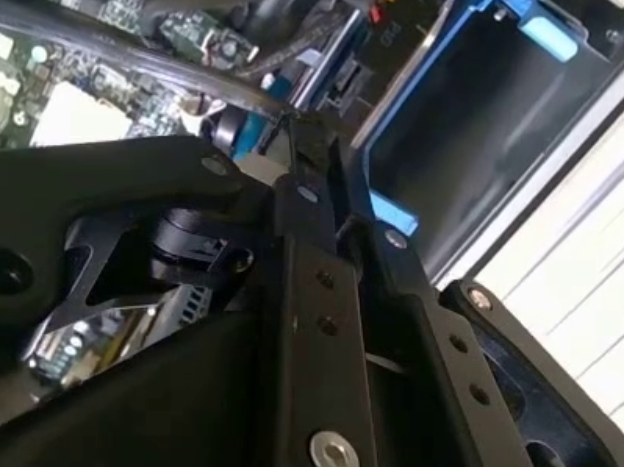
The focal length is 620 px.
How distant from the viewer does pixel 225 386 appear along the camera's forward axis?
0.252 feet

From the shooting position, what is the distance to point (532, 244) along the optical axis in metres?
0.378

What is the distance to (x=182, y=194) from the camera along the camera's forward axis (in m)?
0.098

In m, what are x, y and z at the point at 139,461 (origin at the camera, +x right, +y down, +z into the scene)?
(-0.017, 0.023, 0.063)

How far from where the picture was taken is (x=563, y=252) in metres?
0.378

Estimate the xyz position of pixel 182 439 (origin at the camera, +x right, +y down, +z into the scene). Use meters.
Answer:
(-0.014, 0.022, 0.068)

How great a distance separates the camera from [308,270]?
0.092 m

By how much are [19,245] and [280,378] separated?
0.034 meters

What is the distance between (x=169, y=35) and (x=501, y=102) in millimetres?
172

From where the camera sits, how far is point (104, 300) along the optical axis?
0.097 m

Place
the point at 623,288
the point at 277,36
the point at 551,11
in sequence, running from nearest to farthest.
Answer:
the point at 551,11, the point at 277,36, the point at 623,288

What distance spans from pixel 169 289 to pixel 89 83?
258mm

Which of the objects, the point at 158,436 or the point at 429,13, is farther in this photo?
the point at 429,13

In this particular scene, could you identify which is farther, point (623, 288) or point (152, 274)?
point (623, 288)

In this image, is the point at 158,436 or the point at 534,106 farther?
the point at 534,106

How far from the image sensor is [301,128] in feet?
0.459

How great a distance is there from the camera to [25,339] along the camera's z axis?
0.068 m

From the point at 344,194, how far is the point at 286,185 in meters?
0.021

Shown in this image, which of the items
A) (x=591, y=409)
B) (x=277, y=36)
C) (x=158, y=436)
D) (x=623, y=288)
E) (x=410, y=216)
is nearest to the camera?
(x=158, y=436)

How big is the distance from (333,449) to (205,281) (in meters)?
0.048

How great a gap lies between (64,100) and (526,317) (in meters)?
0.307

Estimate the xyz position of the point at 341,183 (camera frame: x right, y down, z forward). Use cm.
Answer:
(0.6, -1.1, 13.7)

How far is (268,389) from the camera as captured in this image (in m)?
0.073
